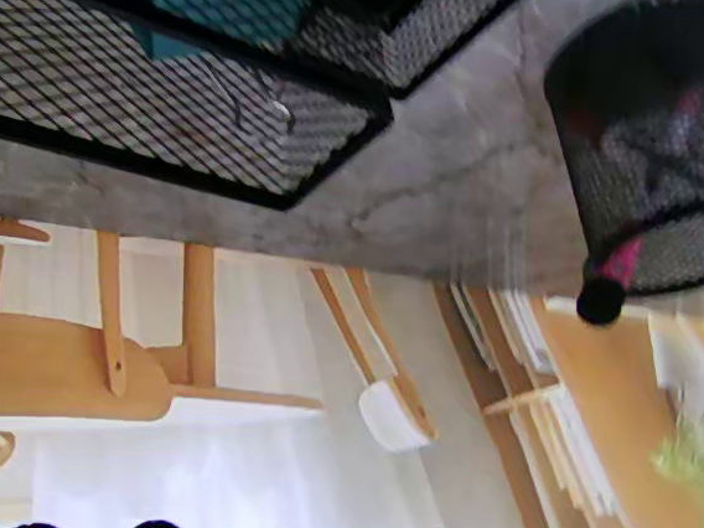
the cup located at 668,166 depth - 266 millimeters
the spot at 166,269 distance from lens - 405 millimeters
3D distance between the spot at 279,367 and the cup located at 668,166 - 236 millimeters
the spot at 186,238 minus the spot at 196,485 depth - 92 millimeters
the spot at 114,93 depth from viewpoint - 296 millimeters
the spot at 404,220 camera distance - 431 millimeters
